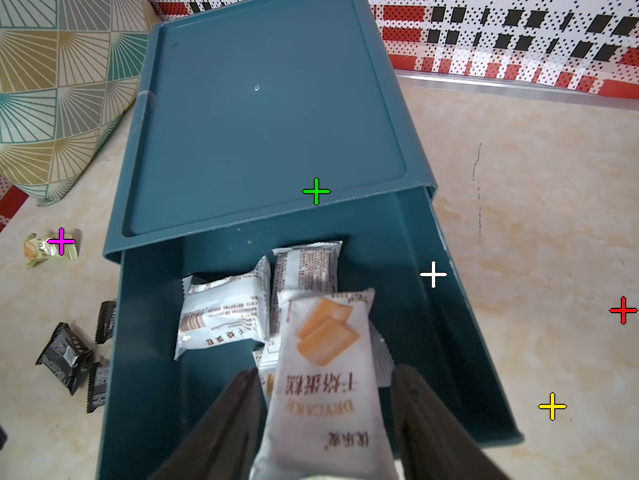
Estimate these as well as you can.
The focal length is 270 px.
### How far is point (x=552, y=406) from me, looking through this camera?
10.8 inches

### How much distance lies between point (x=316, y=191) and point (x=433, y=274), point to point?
3.3 inches

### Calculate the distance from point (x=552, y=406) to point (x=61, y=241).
27.1 inches

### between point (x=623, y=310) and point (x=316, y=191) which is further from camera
point (x=623, y=310)

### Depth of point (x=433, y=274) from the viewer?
6.4 inches

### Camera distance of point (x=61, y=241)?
17.0 inches

